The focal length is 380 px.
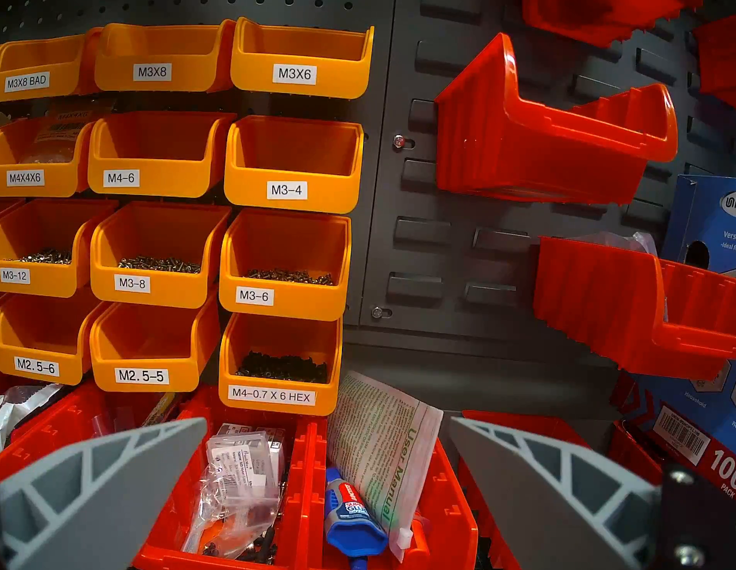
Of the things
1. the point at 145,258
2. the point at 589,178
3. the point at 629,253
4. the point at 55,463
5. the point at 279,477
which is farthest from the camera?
the point at 145,258

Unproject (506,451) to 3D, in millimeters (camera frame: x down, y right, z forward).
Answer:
(37, 32, 81)

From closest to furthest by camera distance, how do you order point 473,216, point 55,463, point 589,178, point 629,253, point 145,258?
point 55,463 < point 589,178 < point 629,253 < point 145,258 < point 473,216

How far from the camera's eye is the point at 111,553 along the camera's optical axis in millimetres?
61

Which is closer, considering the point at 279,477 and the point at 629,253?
the point at 629,253

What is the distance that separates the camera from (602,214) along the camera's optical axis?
0.35 metres

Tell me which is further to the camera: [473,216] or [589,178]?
[473,216]

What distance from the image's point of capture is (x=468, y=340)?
1.199 feet

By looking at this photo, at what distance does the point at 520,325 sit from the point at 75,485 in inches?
14.48

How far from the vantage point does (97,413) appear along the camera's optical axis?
0.920 feet

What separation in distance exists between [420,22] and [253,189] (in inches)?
8.40

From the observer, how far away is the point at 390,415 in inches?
10.28

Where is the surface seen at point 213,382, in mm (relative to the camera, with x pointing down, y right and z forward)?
(99, -158, 365)

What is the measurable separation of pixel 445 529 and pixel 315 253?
232mm

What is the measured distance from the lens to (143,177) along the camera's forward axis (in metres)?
0.24

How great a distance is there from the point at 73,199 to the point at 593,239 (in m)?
0.48

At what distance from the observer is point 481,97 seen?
0.22 metres

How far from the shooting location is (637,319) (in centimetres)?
21.6

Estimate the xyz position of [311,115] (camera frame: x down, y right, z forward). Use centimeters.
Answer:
(-14.7, -4.7, 32.2)

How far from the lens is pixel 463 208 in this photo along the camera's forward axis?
1.126ft

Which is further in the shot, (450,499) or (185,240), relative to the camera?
(185,240)

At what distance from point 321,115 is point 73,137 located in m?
0.21

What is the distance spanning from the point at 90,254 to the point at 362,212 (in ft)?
0.73
